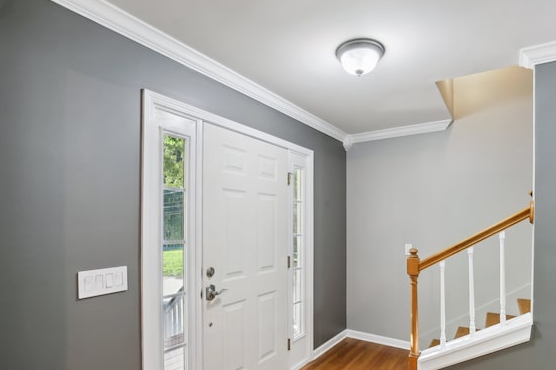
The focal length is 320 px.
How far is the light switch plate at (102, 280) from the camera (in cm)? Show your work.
Endpoints: (77, 285), (127, 279)
Real span ≈ 24.4 cm
Span in the image = √((127 − 77)² + (285 − 279)²) = 50 px
Distance from the camera = focal length × real span / span in the image = 320 × 24.4 / 50 = 156.2 cm
